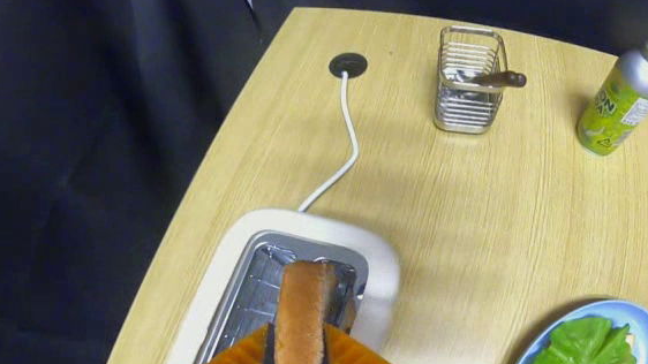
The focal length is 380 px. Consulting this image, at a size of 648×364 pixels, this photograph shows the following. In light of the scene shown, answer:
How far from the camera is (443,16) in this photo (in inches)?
26.82

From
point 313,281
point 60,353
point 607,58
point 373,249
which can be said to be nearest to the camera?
point 313,281

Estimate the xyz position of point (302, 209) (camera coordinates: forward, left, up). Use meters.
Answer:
(0.436, 0.024, -0.036)

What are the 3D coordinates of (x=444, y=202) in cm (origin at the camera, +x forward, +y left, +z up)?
(41.3, -13.7, -2.6)

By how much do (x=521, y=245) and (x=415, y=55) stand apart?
13.65 inches

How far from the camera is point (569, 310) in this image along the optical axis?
320mm

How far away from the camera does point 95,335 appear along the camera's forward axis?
655 millimetres

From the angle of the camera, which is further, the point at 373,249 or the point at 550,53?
the point at 550,53

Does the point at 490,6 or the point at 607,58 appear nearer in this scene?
the point at 607,58

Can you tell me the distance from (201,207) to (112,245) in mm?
396

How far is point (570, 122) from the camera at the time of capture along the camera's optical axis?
0.43 meters

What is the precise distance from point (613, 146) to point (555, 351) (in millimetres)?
286

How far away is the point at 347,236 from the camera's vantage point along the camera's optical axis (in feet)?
0.77

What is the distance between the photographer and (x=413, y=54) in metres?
0.53

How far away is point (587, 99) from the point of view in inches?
17.19

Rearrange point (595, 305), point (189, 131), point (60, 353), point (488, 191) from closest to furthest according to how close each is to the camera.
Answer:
1. point (595, 305)
2. point (488, 191)
3. point (60, 353)
4. point (189, 131)

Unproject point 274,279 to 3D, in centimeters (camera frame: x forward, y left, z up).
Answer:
(24.8, 3.3, -7.6)

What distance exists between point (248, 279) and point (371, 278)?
3.21 inches

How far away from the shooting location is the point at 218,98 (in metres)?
0.94

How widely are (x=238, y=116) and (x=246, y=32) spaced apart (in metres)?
0.46

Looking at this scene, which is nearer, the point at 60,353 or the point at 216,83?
the point at 60,353

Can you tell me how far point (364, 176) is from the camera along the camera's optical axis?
448 mm

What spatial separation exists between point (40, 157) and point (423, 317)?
0.67 m
